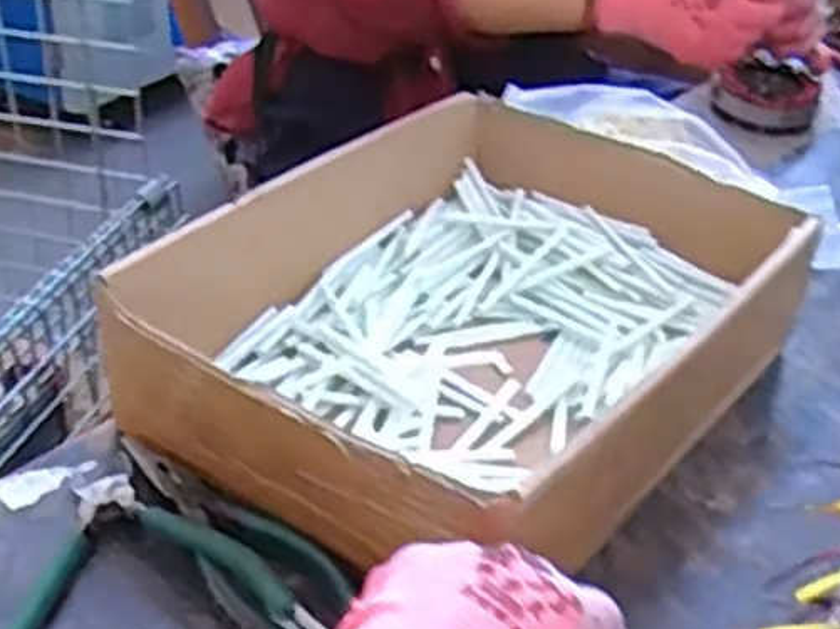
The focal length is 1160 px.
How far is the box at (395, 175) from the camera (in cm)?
61.4
